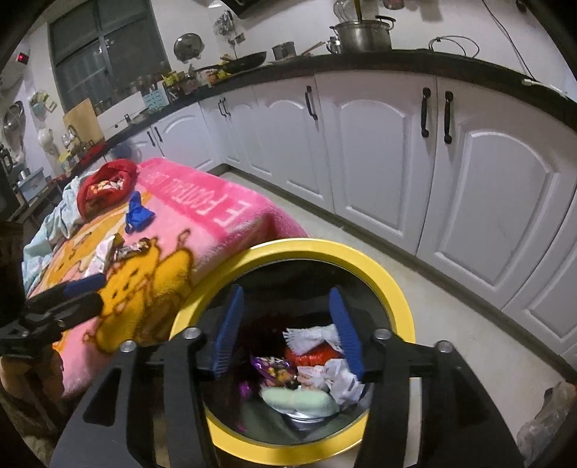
**distance from camera to the spot at pixel 406,146 in cm? Number only.**
48.8

**Compared with the spot at pixel 327,415, is the spot at pixel 176,96 farther from the camera? Answer yes or no.**
Yes

**Given the spot at pixel 309,90 and the spot at pixel 239,188, return the one farther from the camera.**
spot at pixel 309,90

**What is the distance between the spot at pixel 176,96 and the spot at pixel 309,90, measured point to point in cm? Number only.**
166.2

**Which is nearer in depth, the spot at pixel 127,90 or the spot at pixel 347,377?**
spot at pixel 347,377

**Distance of the spot at pixel 239,188 relative to the spot at pixel 347,377 in cm? Number only.**
32.7

